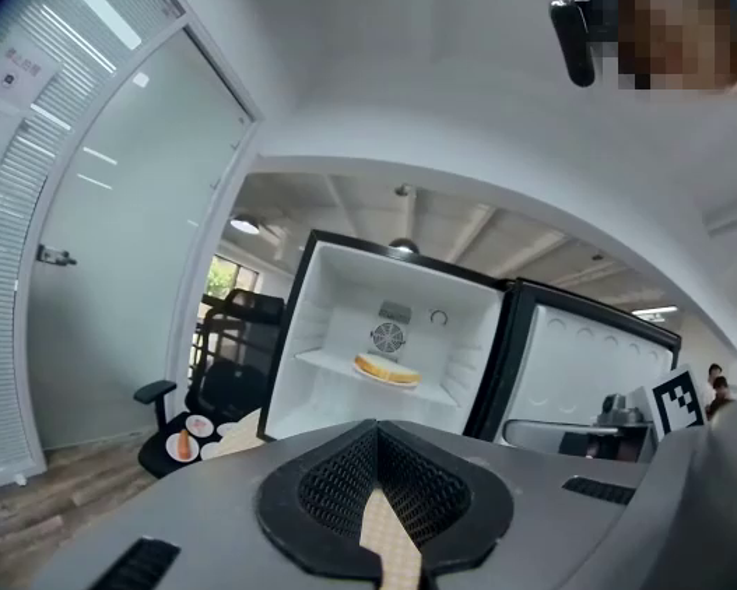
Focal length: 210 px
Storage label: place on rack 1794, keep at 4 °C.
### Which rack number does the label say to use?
Rack 1794

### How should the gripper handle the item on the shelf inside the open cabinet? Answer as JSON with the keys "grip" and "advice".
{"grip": "gentle", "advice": "Hold it lightly by the edges and keep it level, as it is soft and could be squashed."}

### Please report the distance between the lens and the spot at (365, 216). In meters, please.
3.487m

### How long would a straight line from the bread at pixel (388, 369) to the spot at (259, 373) be in meters?
0.878m

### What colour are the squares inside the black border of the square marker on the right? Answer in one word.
White

### What is the depth value of the bread at pixel (388, 369) in meters?
0.403m

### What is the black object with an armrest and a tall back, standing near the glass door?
An office chair

